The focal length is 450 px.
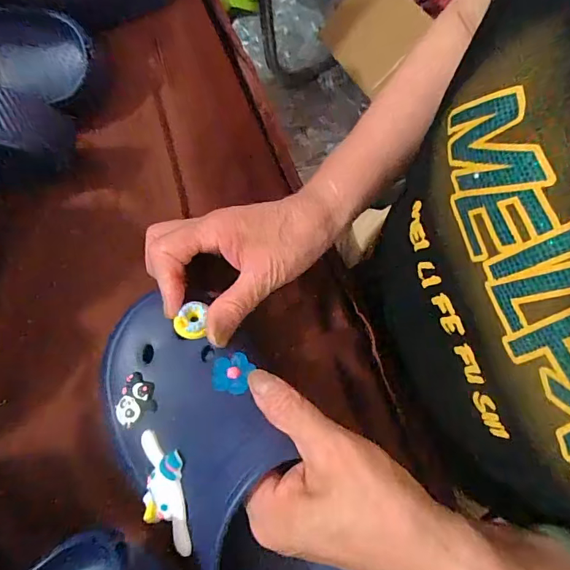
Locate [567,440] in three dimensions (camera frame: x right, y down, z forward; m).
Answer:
(0.117, 0.064, 0.184)

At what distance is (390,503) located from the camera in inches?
7.61

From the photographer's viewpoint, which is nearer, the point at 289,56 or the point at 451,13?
the point at 451,13

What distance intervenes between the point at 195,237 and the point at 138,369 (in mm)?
86

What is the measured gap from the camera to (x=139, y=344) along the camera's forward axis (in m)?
0.274

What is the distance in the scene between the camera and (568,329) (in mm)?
176

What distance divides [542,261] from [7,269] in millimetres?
366

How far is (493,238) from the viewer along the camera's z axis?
19.5cm

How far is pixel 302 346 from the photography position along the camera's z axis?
0.320 metres

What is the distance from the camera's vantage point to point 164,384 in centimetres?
26.3

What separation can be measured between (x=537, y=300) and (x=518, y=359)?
0.095ft

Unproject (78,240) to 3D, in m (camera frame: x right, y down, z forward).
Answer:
(-0.169, -0.037, 0.366)

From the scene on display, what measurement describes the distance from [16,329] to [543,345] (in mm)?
343

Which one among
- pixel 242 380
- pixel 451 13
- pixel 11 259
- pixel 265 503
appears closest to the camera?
pixel 265 503

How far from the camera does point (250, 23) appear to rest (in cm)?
120.5

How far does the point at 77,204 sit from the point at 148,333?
0.551 ft

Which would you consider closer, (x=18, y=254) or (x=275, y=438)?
(x=275, y=438)

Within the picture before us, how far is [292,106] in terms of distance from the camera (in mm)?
1128

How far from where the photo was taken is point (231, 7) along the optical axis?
1275 mm

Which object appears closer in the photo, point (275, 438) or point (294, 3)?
point (275, 438)

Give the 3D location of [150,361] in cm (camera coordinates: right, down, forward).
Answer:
(-8.1, 4.6, 27.0)

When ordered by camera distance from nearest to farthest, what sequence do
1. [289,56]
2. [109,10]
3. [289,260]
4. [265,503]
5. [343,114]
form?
[265,503] → [289,260] → [109,10] → [343,114] → [289,56]

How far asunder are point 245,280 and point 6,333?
0.197 meters
